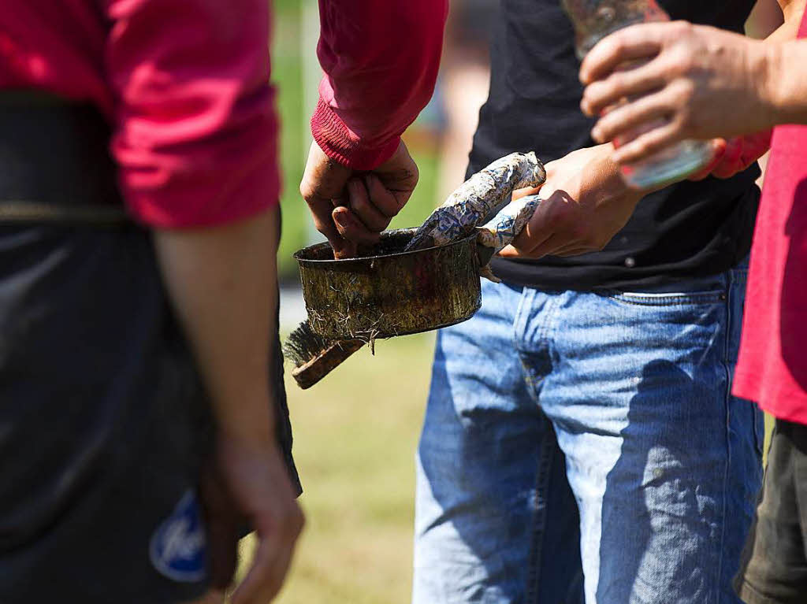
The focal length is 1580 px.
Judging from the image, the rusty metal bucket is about 0.17 m long.
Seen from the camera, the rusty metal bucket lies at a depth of 1.51 m.
